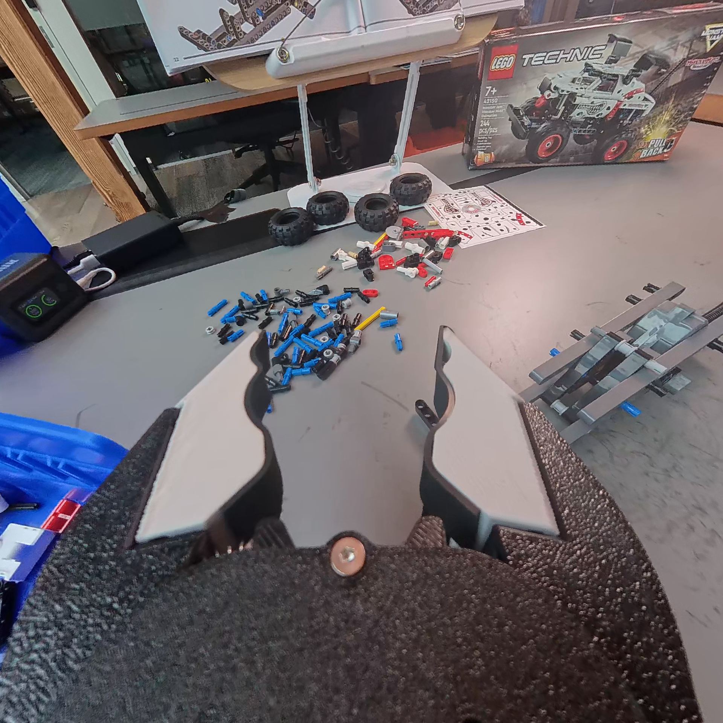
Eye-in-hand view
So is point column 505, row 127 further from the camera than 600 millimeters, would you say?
no

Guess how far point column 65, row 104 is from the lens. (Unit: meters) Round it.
1.62 meters

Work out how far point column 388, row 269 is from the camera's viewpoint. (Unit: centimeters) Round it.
33 centimeters

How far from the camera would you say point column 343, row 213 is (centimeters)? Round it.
39 centimeters

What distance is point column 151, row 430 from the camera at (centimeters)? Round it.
8 centimeters

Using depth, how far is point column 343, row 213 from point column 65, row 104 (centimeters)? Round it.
231 centimeters

